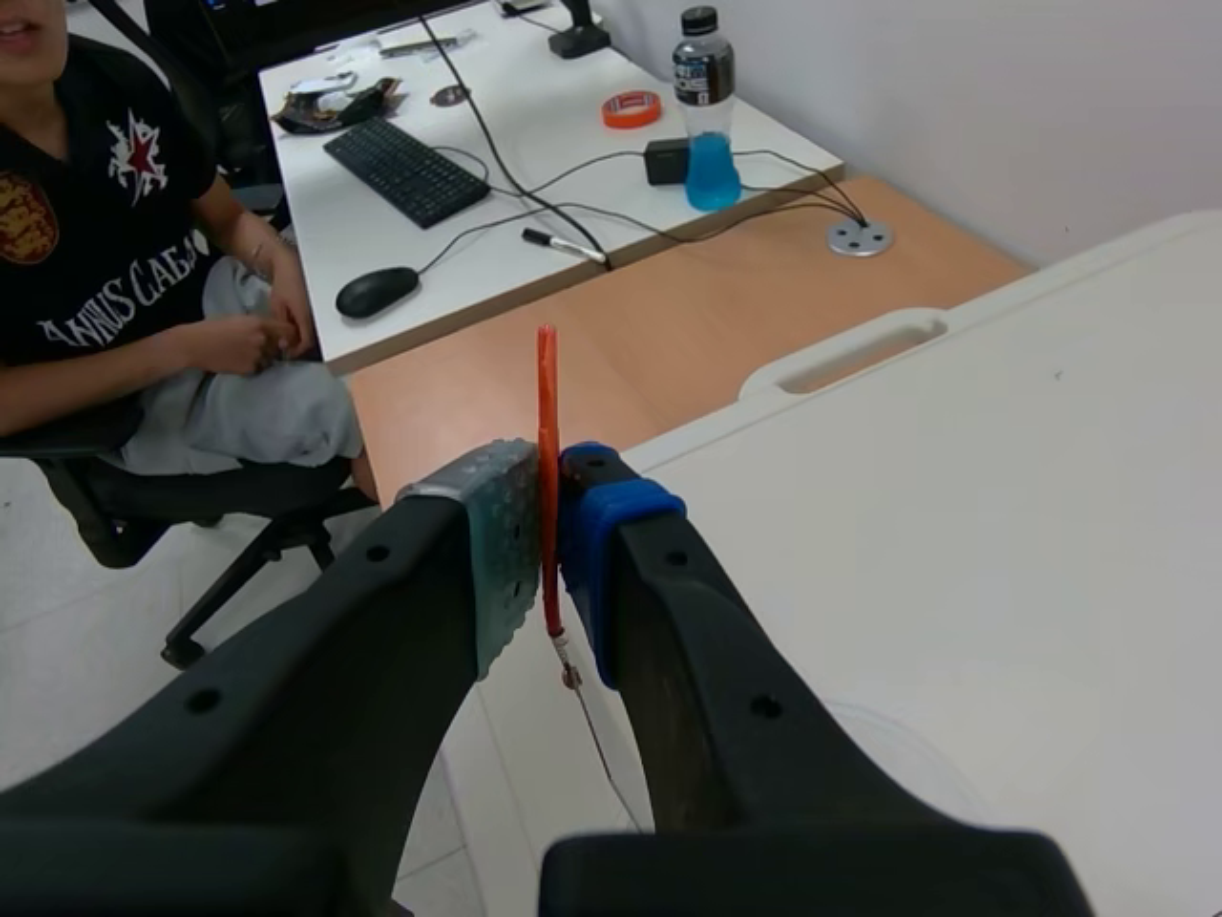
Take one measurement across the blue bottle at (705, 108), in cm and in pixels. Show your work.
True span ≈ 5.4 cm
Edge pixels: (685, 110), (732, 107)
Apparent span = √((732 - 685)² + (110 - 107)²) = 47 px
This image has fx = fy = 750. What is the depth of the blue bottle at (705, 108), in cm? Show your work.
Depth = focal length · true span / apparent span = 750 · 5.4 / 47 = 86.2 cm
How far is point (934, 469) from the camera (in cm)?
35.2
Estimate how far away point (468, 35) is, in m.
1.496
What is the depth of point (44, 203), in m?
0.856
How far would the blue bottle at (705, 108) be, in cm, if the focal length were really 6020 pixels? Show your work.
Depth = focal length · true span / apparent span = 6020 · 5.4 / 47 = 691.7 cm
